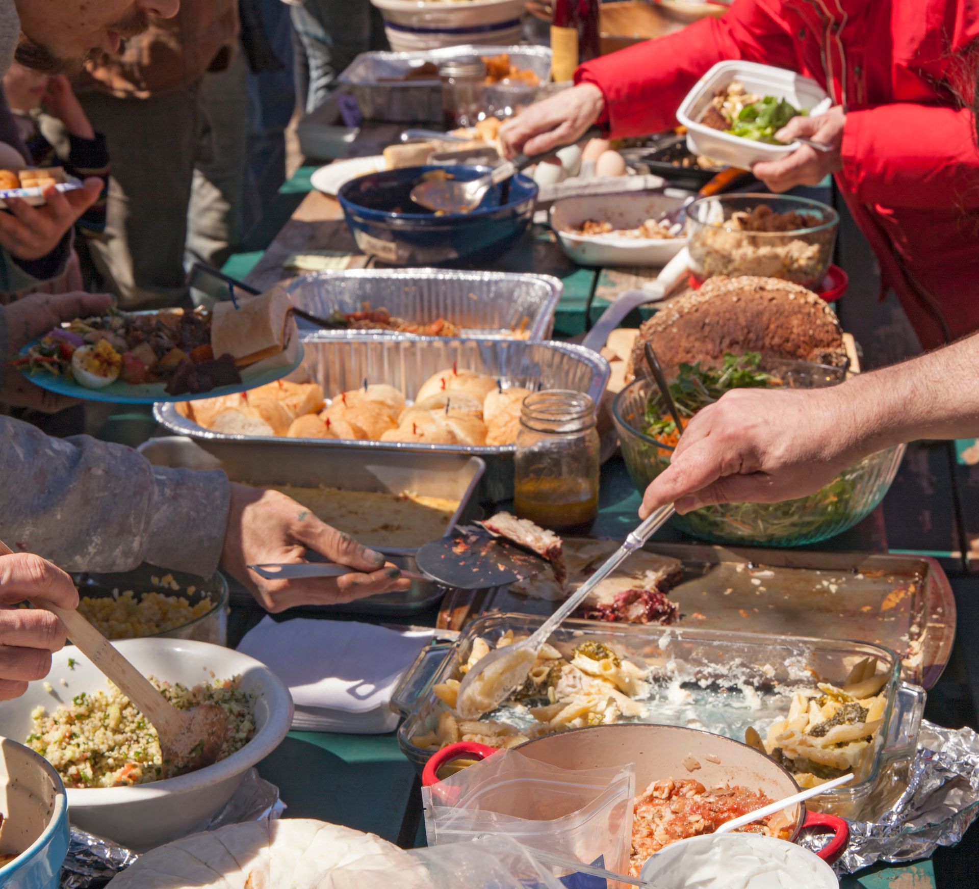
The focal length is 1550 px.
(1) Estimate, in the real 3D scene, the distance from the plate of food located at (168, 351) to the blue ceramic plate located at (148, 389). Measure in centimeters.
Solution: 5.4 centimeters
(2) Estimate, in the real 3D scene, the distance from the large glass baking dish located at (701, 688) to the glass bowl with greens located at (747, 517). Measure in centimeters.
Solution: 16.5 centimeters
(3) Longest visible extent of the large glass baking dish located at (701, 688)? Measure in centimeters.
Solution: 31.6 centimeters
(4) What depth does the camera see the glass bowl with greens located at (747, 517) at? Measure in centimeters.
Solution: 109.8 centimeters
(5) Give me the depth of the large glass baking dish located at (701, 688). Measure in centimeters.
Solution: 97.8 centimeters
